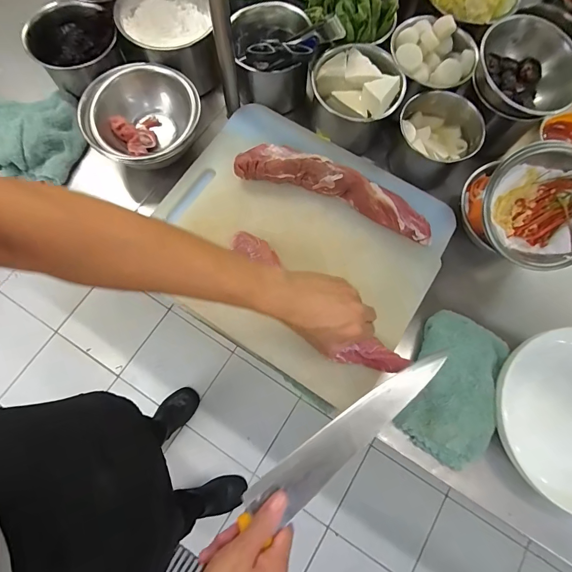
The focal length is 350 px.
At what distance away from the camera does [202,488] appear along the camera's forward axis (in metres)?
1.211

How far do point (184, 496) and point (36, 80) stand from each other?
48.85 inches

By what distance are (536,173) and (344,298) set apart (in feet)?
1.134

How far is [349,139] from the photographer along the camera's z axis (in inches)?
21.75

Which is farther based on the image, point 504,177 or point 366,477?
point 366,477

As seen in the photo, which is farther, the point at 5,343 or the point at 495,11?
the point at 5,343

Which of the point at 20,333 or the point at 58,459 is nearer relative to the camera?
the point at 58,459

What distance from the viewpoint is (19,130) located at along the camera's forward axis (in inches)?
21.53

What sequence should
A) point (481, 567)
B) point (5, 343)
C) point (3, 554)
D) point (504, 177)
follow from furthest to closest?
point (5, 343) > point (481, 567) > point (504, 177) > point (3, 554)

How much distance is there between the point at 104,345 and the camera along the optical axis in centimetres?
136.2

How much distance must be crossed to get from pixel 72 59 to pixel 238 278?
506 millimetres

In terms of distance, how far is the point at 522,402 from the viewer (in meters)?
0.500

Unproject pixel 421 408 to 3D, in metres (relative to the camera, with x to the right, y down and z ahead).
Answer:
(0.180, 0.163, 0.462)

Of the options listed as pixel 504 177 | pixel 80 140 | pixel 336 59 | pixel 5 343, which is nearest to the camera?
pixel 504 177

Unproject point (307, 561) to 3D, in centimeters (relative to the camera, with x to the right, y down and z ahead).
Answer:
(7.3, 92.6, 117.6)

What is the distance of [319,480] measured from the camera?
1.237ft

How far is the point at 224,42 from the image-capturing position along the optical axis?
48.1cm

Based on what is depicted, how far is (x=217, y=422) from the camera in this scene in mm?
1273

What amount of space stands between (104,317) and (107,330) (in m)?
0.056

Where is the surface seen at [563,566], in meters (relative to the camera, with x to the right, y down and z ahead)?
(0.946, 0.958, 1.192)

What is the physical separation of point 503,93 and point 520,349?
363mm

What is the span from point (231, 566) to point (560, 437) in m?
0.455

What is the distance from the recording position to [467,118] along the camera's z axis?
1.683 ft
